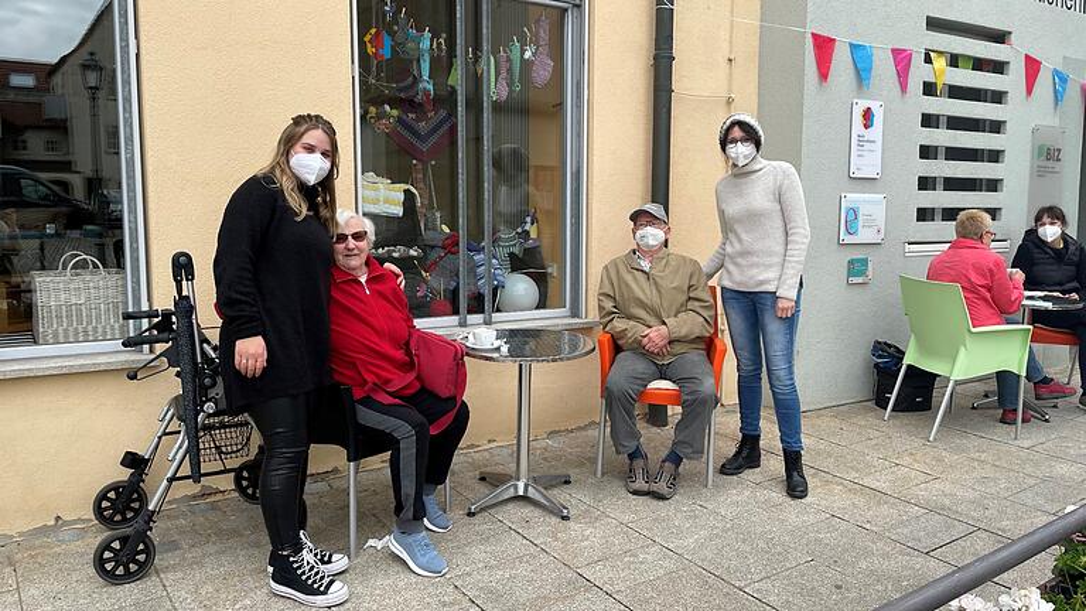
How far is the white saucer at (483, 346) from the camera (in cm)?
390.1
